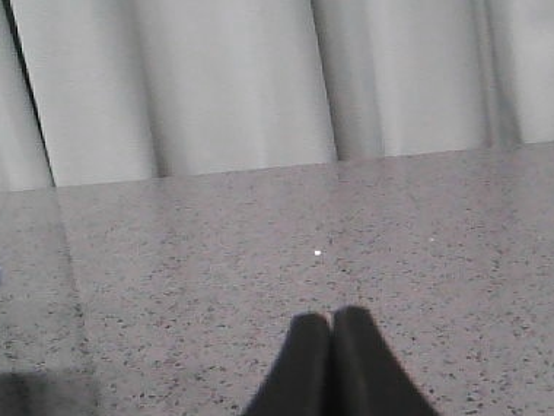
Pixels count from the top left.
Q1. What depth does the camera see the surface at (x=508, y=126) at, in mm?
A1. 637 mm

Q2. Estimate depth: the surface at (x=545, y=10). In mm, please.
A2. 584 mm

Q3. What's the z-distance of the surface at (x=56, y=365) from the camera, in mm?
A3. 366 mm

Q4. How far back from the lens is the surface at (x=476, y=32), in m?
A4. 0.610 m

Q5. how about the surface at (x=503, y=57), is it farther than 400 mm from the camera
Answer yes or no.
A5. yes

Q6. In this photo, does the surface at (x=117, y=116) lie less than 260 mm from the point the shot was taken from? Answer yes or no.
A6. no

